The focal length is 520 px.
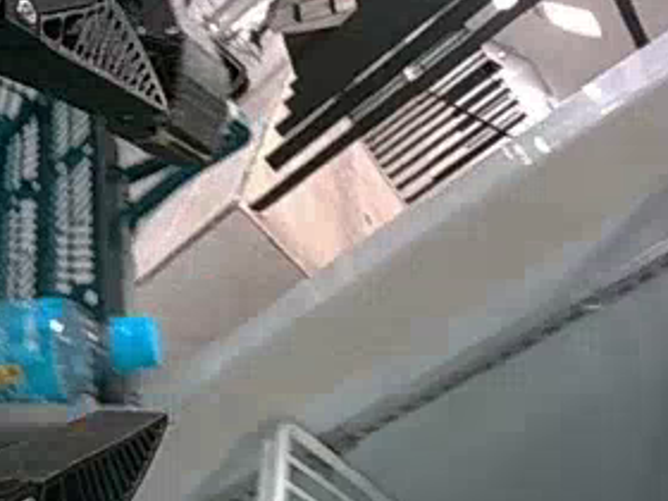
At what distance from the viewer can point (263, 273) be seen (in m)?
1.145

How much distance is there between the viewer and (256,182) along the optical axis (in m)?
1.200

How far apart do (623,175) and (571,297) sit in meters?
0.071

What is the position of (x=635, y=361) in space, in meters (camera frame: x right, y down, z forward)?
(0.181, 0.067, 0.303)

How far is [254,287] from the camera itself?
1.164 m

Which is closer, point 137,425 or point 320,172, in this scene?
point 137,425

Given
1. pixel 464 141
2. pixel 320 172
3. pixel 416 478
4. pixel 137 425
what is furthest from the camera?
pixel 464 141

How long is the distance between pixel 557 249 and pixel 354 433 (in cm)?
16.7

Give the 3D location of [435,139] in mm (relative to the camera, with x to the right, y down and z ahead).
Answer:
(799, -872, 4062)

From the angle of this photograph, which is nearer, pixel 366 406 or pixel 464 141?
pixel 366 406

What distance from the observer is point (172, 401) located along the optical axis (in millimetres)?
323

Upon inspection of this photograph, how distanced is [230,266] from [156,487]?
2.626 ft

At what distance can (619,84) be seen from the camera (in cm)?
23.9

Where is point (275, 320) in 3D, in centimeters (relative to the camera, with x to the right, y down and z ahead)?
(-3.4, 4.1, 30.4)

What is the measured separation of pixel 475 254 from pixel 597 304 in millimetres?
78

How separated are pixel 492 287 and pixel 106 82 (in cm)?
20.8

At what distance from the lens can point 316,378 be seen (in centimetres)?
30.6

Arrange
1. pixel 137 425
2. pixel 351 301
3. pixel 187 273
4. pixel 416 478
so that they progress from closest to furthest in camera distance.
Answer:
pixel 137 425
pixel 351 301
pixel 416 478
pixel 187 273

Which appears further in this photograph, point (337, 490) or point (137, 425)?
point (337, 490)

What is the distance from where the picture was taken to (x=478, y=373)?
30.4 centimetres

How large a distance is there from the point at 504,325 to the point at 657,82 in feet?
0.464

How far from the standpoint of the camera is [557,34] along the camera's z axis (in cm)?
398.5

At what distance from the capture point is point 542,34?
158.83 inches
